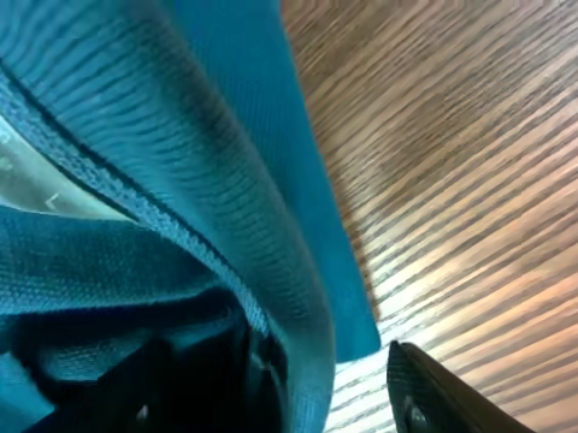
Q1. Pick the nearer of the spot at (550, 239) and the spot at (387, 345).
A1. the spot at (550, 239)

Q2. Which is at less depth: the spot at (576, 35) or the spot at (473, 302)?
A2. the spot at (576, 35)

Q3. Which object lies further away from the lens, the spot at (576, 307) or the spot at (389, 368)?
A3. the spot at (576, 307)

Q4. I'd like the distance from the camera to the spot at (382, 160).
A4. roughly 11.4 cm

